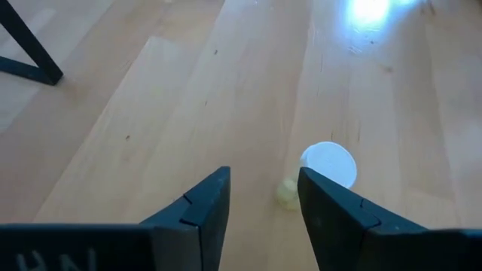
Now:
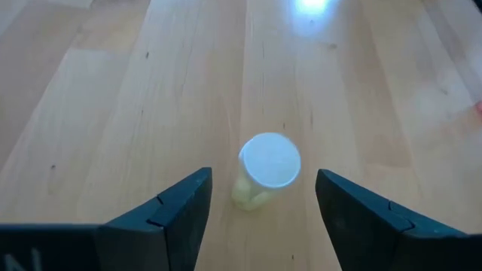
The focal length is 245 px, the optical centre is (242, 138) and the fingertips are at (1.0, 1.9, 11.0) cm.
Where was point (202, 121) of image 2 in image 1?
[256, 122]
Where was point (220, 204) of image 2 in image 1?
[265, 202]
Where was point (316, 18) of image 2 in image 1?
[376, 39]
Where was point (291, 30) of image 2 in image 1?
[350, 47]
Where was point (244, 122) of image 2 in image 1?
[295, 129]
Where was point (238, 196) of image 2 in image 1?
[282, 196]
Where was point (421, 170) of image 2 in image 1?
[463, 205]
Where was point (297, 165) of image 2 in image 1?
[353, 176]
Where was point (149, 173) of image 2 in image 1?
[205, 161]
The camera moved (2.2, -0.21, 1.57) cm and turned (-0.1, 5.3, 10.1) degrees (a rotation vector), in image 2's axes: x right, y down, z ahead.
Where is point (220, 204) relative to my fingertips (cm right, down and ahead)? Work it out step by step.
Match in image 1: (265, 202)
Lens distortion: small
Without the rotation = (265, 202) rotated by (0.1, -5.3, -10.1) degrees = (253, 198)
Shift in x = 253 - 220 = 33 px
Pixels from centre = 253 - 242 = 11 px
Depth = (focal length * move right - pixels from centre * move ahead) / shift = (245 * 2.2 - 11 * 1.57) / 33 = (539 - 17.27) / 33 = 521.73 / 33 = 15.8 cm
Right of the camera = (x - centre x) * depth / focal length = (220 - 242) * 15.8 / 245 = -1.4 cm
Down from the camera = (y - centre y) * depth / focal length = (204 - 138) * 15.8 / 245 = 4.3 cm
Offset = (right, down, depth) - fingertips = (-1.4, 4.3, 15.8) - (1.0, 1.9, 11.0) = (-2.4, 2.4, 4.8) cm
Is that point where the fingertips would close? no
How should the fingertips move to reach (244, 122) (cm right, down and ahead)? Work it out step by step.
Match in image 1: (295, 129)
Lens distortion: small
Without the rotation = (295, 129) rotated by (0.1, -5.3, -10.1) degrees = (269, 122)
Shift in x = 269 - 244 = 25 px
Pixels from centre = 269 - 242 = 27 px
Depth = (focal length * move right - pixels from centre * move ahead) / shift = (245 * 2.2 - 27 * 1.57) / 25 = (539 - 42.39) / 25 = 496.61 / 25 = 19.9 cm
Right of the camera = (x - centre x) * depth / focal length = (244 - 242) * 19.9 / 245 = 0.2 cm
Down from the camera = (y - centre y) * depth / focal length = (122 - 138) * 19.9 / 245 = -1.3 cm
Offset = (right, down, depth) - fingertips = (0.2, -1.3, 19.9) - (1.0, 1.9, 11.0) = (-0.8, -3.2, 8.9) cm
Is that point where the fingertips would close? no
